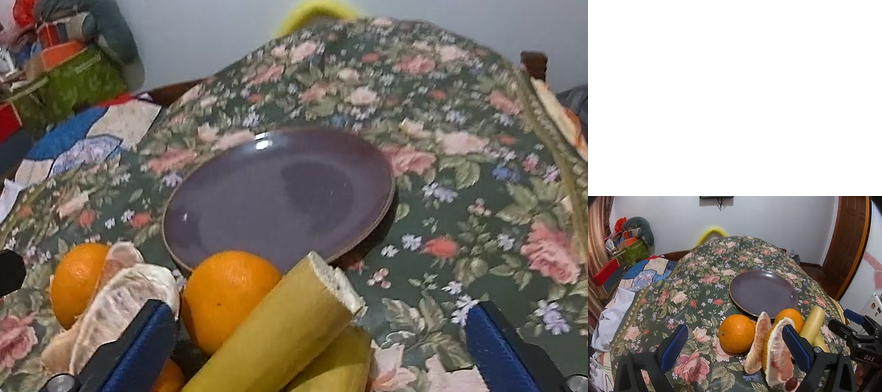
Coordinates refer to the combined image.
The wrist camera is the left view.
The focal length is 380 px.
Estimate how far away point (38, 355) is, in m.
0.204
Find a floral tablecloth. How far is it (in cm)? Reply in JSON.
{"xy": [483, 167], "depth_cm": 31.9}
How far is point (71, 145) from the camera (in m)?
0.903
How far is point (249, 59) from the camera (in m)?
0.687
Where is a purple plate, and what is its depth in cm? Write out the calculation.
Location: (277, 197)
Opposite edges: (162, 229), (393, 174)
Span in pixels = √((393 − 162)² + (229 − 174)²) = 237 px
True span ≈ 19.5 cm
Distance = focal length × true span / span in pixels = 380 × 19.5 / 237 = 31.3 cm
